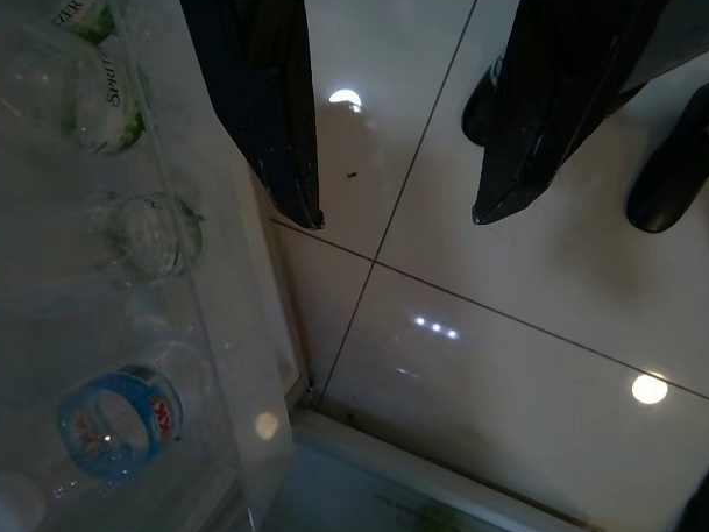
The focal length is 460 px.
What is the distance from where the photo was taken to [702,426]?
0.532 m

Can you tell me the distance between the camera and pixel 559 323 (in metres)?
0.549

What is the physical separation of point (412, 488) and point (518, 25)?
1.772 feet

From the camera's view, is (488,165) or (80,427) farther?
(80,427)

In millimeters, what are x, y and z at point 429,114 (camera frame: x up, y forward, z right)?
(172, 525, 85)

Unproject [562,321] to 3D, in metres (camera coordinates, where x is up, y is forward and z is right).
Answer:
(-0.067, 0.548, 0.251)

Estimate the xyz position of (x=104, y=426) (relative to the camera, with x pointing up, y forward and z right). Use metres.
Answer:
(-0.064, 0.182, -0.099)

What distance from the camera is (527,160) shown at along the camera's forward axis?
79mm

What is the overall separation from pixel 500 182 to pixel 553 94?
23 millimetres

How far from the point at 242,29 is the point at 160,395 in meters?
0.178

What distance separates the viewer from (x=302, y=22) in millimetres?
78

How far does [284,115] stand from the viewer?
0.247 feet

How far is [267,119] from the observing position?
0.246 feet

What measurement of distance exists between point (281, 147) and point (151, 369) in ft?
0.545

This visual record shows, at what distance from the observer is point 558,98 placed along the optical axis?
7.0 centimetres

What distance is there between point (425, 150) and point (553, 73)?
0.478m

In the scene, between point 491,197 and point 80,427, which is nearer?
point 491,197

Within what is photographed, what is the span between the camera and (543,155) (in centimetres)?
7.8

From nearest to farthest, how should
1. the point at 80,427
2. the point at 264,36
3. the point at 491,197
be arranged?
the point at 264,36
the point at 491,197
the point at 80,427

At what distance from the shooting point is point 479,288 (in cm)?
56.0

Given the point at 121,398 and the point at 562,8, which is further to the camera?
the point at 121,398

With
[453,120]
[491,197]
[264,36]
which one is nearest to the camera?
[264,36]
